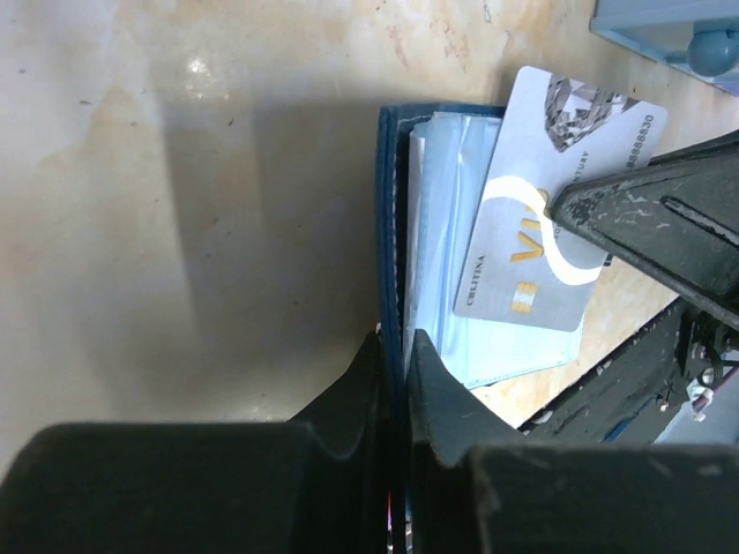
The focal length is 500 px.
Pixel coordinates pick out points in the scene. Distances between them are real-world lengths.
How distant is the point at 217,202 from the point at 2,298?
0.043 m

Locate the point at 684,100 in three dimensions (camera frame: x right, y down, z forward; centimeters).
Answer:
(17.7, -9.9, 26.8)

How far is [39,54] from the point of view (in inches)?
3.43

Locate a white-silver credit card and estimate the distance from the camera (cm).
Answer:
[543, 223], 17.4 cm

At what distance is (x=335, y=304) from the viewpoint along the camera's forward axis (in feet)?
0.469

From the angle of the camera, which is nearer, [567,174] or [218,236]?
[218,236]

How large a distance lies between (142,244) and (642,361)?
32.8 cm

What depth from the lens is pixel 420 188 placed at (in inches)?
5.53

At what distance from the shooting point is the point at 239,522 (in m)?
0.031

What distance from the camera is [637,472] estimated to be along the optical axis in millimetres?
31

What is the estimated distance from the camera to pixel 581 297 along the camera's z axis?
0.192 m

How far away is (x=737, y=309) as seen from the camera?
0.535ft

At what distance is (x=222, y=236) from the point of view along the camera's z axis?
4.58 inches

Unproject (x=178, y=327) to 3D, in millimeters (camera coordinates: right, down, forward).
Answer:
(-43, 11, 115)

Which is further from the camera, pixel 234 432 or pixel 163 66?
pixel 163 66

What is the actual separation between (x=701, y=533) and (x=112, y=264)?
10.5 cm

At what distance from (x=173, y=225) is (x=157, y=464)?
0.083m

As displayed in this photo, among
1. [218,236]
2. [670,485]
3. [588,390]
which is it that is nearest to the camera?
[670,485]
